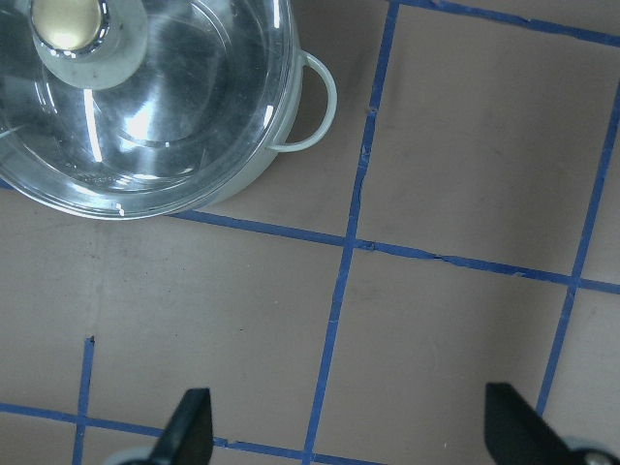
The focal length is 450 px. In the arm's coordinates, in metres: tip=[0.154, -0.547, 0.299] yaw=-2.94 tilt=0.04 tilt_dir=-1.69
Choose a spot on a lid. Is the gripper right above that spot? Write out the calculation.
Lid: pixel (183, 125)
Going straight down, the gripper lands at: (321, 268)
Error right in the image ≈ -0.113 m
Error up in the image ≈ 0.133 m
Image right, in the arm's axes = (cos(yaw), sin(yaw)) = (cos(-2.94), sin(-2.94)) = (-0.980, -0.200)
Image up, in the arm's axes = (-sin(yaw), cos(yaw)) = (0.200, -0.980)
Move = error right · image right + error up · image up = -0.113 · (-0.980, -0.200) + 0.133 · (0.200, -0.980) = (0.137, -0.108) m
Target = tip + move = (0.154, -0.547) + (0.137, -0.108) = (0.291, -0.655) m
Length of the move = √(0.137² + (-0.108)²) = 0.174 m
Lined up (within 0.02 m)? 0.174 ≥ 0.02, so no
